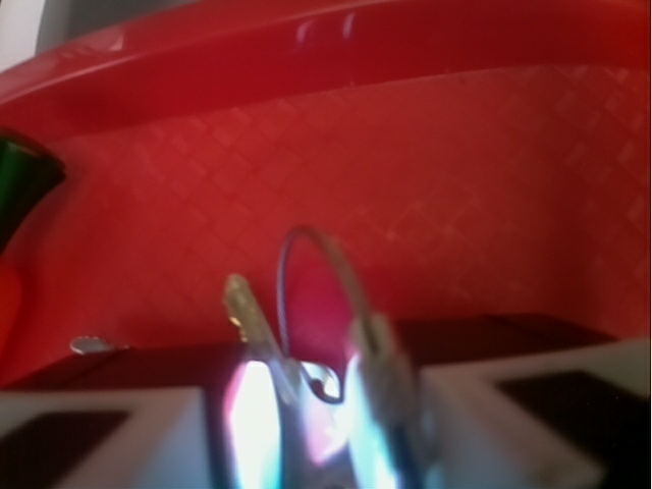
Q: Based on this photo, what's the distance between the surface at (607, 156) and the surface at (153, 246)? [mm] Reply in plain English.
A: Estimated: 107 mm.
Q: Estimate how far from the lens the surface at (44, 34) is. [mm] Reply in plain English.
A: 105 mm, roughly.
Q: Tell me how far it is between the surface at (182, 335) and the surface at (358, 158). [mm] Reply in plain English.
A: That's roughly 59 mm.
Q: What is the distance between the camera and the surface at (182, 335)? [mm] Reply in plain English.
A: Roughly 79 mm from the viewpoint.
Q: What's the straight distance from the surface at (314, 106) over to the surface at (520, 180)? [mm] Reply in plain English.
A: Approximately 49 mm.
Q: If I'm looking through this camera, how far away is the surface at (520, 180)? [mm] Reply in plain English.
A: About 71 mm.
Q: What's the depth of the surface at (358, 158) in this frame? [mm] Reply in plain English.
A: Roughly 79 mm from the viewpoint.
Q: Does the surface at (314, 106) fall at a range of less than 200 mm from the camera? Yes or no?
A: yes
